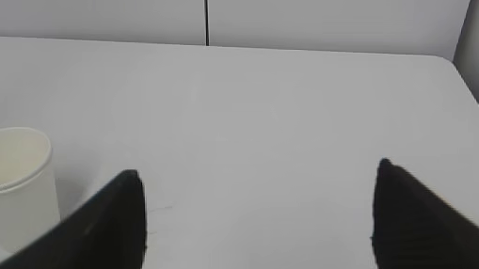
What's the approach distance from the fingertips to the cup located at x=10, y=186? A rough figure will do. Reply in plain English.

Measured along the approach axis, the fingertips are short of the cup located at x=10, y=186 by 19 cm.

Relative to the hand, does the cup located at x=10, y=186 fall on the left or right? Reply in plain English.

In this image, the cup located at x=10, y=186 sits on the gripper's left.

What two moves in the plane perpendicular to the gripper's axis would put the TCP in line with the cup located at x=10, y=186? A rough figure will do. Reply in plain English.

The alignment correction needed for the cup located at x=10, y=186 in gripper coordinates is 18 cm to the left and 13 cm down.

